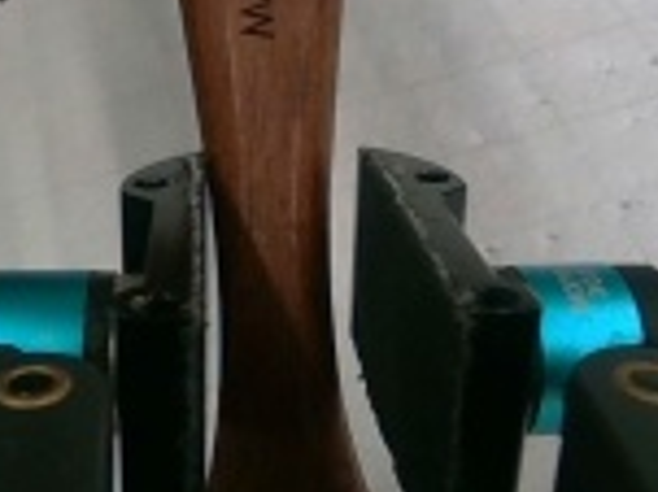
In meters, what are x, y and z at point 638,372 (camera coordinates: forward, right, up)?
(0.072, 0.022, -0.009)

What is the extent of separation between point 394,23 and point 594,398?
154 millimetres

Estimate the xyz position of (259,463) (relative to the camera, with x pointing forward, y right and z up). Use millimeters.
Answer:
(90, -7, -20)

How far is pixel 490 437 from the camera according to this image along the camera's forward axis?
0.255 ft

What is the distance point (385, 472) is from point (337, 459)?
64mm

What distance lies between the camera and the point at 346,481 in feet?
0.30

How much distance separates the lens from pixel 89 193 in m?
0.19

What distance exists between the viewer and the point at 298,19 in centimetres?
9.2

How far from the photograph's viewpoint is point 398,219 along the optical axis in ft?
0.30

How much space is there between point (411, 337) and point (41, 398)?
34 millimetres

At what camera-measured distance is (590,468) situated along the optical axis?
6.8cm

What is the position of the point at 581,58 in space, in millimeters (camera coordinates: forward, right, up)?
(201, 50, 39)

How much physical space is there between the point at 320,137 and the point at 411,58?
118 millimetres

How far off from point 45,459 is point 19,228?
0.14m

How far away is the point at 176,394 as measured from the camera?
75mm

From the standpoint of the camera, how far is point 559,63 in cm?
20.0

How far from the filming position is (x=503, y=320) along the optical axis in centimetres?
7.5

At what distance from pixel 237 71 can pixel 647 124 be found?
0.398 feet
